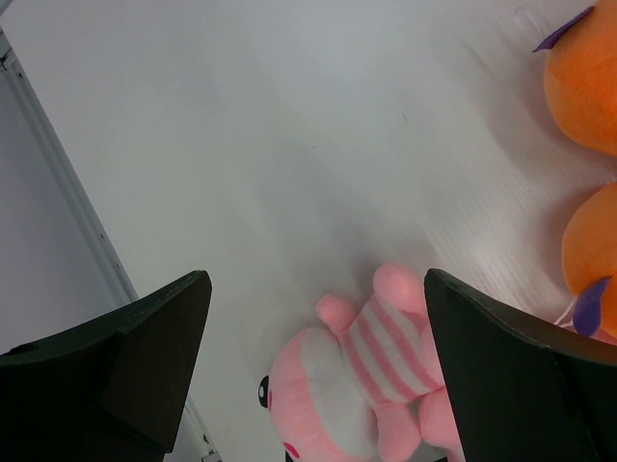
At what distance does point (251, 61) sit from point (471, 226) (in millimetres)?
265

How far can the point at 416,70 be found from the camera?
1.068 ft

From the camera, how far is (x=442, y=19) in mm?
317

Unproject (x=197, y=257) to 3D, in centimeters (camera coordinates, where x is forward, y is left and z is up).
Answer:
(40.7, 12.6, -2.8)

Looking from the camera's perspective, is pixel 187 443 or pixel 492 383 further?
pixel 187 443

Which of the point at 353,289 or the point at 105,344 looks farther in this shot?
the point at 353,289

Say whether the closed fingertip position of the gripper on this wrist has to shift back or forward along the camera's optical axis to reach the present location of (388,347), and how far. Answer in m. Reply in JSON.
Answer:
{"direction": "forward", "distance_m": 0.127}

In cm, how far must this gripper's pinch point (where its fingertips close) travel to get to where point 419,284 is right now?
16.1

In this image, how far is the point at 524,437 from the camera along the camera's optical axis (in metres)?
0.08

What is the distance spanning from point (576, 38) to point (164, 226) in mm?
396

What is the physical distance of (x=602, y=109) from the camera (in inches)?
8.27

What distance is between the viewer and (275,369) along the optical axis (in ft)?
1.01

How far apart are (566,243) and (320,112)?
229mm

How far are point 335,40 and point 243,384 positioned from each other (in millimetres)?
355

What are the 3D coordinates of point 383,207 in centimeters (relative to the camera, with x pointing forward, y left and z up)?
(33.9, -6.3, 2.2)

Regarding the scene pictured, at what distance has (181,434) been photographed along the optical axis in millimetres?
452

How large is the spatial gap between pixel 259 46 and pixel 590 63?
28.0 centimetres

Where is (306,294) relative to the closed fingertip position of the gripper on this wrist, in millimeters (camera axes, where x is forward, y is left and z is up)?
(218, 8, -42)

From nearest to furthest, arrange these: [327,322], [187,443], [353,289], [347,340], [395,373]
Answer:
[395,373] < [347,340] < [327,322] < [353,289] < [187,443]

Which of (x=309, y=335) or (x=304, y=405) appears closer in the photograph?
(x=304, y=405)

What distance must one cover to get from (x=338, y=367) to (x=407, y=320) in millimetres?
64

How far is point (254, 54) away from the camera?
375 millimetres

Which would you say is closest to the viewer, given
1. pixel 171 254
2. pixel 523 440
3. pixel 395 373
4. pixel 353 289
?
pixel 523 440

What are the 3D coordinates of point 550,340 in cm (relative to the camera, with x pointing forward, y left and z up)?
(7.8, -5.0, -2.3)

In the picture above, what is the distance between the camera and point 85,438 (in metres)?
0.07

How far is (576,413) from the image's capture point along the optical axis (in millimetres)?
62

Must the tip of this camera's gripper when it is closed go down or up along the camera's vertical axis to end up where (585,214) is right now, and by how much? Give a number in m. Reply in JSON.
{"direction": "up", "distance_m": 0.031}
